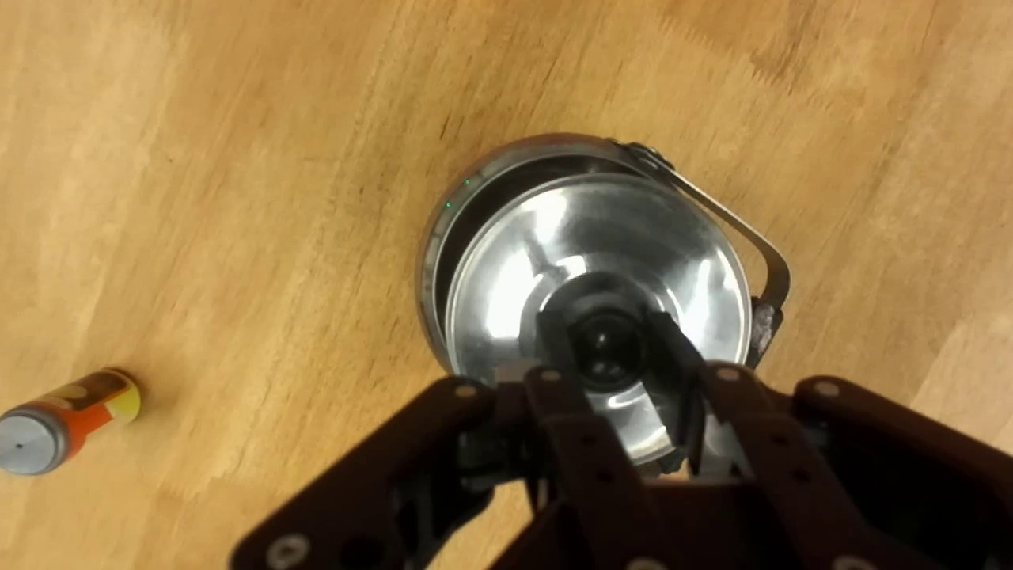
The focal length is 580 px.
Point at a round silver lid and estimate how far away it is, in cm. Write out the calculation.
Pixel: (606, 224)
Opposite edges: (451, 285), (739, 262)
Span in the image = √((739 - 451)² + (285 - 262)²) = 289 px
True span ≈ 8.9 cm
Depth = focal length × true span / span in the image = 580 × 8.9 / 289 = 17.9 cm
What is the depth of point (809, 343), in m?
0.286
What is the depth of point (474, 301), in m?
0.182
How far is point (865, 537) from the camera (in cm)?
7.3
